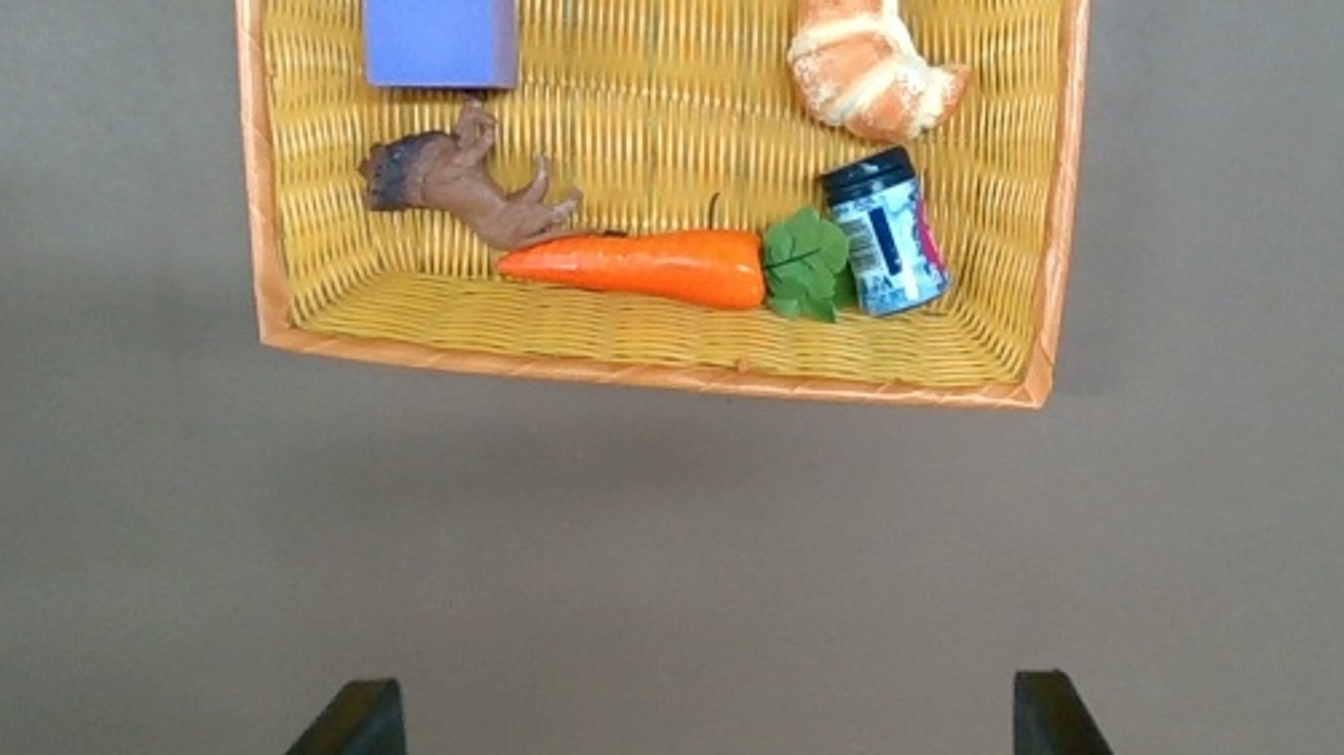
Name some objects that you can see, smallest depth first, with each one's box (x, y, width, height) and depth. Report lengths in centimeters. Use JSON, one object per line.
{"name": "blue jar", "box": [822, 147, 128, 169], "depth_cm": 51.7}
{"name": "brown toy animal", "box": [359, 99, 222, 150], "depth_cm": 52.8}
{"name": "orange carrot", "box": [498, 230, 268, 78], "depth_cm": 53.5}

